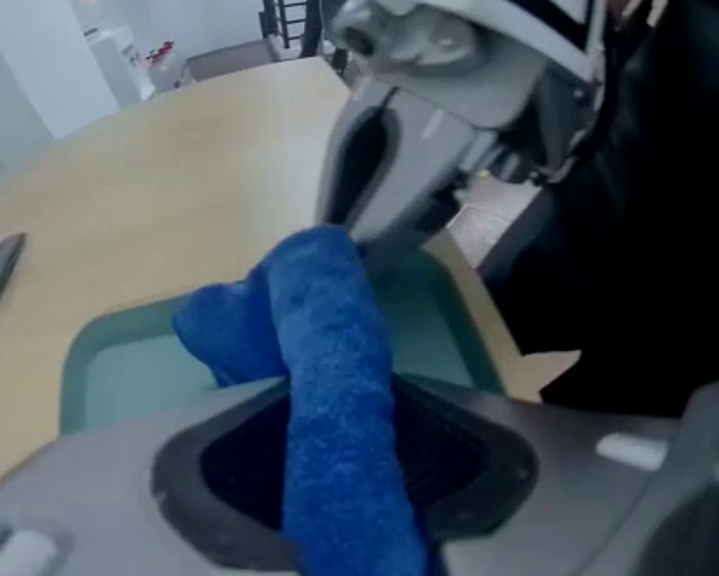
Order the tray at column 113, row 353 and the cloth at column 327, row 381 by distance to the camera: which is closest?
cloth
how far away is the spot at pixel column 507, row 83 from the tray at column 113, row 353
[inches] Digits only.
9.3
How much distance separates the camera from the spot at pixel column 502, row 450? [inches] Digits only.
2.4
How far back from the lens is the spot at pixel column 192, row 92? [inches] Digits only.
10.4
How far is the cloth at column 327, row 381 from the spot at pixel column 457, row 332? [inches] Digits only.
3.4
